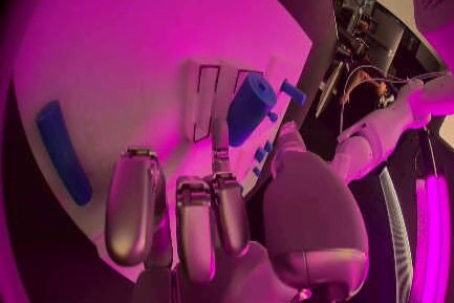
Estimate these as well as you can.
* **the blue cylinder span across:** 3 cm
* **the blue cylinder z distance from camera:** 12 cm
